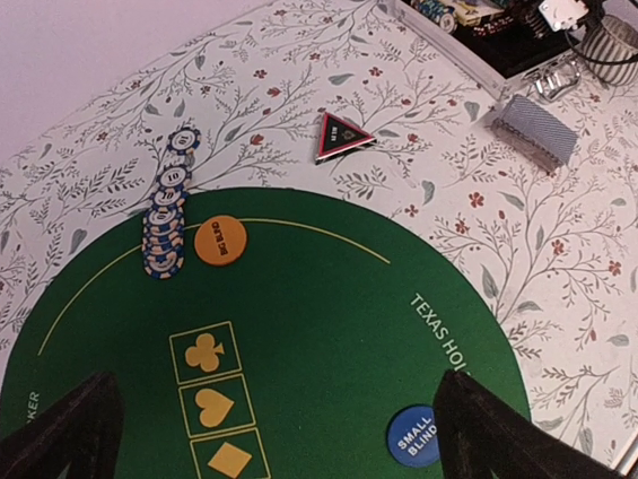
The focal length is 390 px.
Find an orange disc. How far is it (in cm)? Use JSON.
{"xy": [220, 241], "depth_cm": 34.3}
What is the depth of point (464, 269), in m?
0.304
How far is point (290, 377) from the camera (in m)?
0.277
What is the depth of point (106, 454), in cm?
8.0
